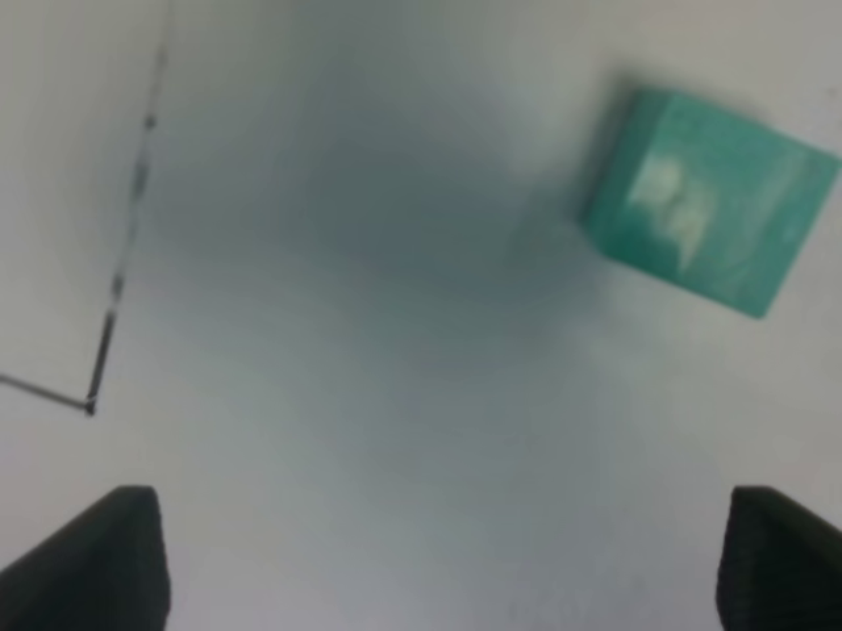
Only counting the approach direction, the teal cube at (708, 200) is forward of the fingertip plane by 2.9 in.
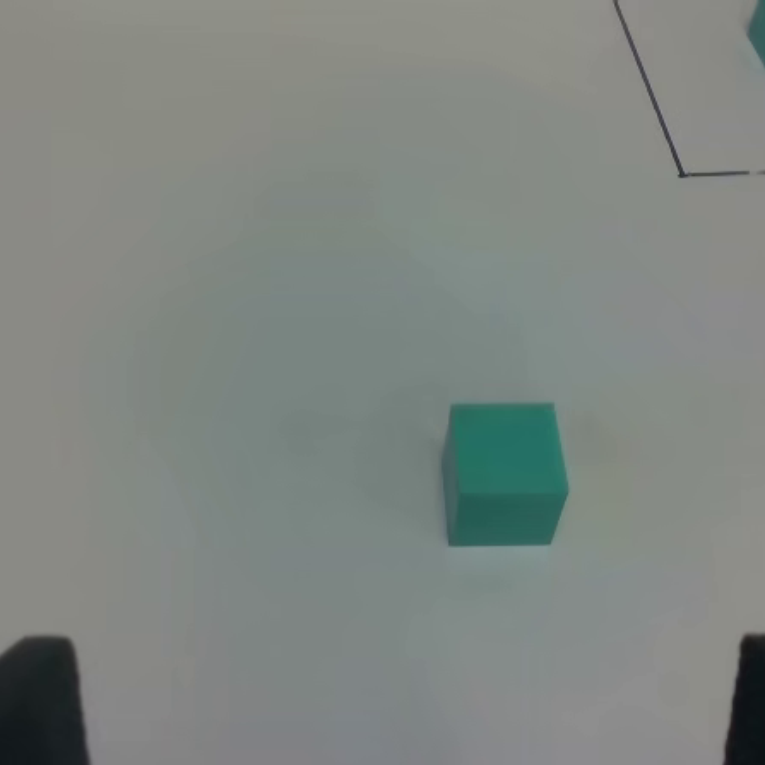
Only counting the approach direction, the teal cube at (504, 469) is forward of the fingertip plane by 9.2 in.
